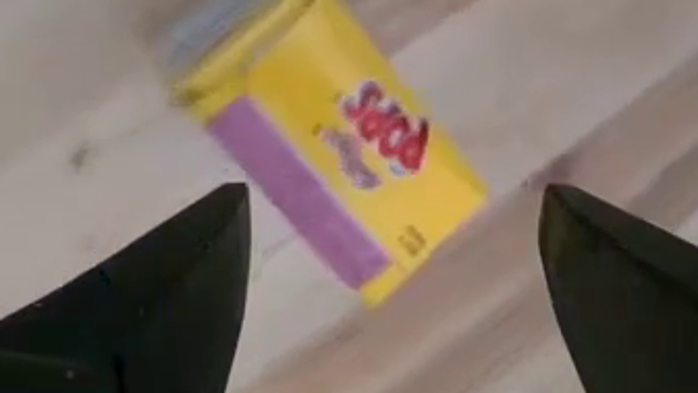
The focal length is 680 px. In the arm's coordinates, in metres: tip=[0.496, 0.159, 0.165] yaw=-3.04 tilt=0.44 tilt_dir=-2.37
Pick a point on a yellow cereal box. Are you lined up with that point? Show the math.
Yellow cereal box: at (293, 92)
Spot straight below the gripper: (317, 169)
Offset right in the image: about -0.006 m
Offset up in the image: about 0.018 m
Image right, in the arm's axes = (cos(yaw), sin(yaw)) = (cos(-3.04), sin(-3.04)) = (-0.995, -0.101)
Image up, in the arm's axes = (-sin(yaw), cos(yaw)) = (0.101, -0.995)
Move = offset right * image right + offset up * image up = -0.006 * (-0.995, -0.101) + 0.018 * (0.101, -0.995) = (0.008, -0.017) m
New position = tip + move = (0.496, 0.159) + (0.008, -0.017) = (0.504, 0.142) m
Distance to move = sqrt(0.008^2 + (-0.017)^2) = 0.019 m
Lined up (within 0.02 m)? 0.019 < 0.02, so yes
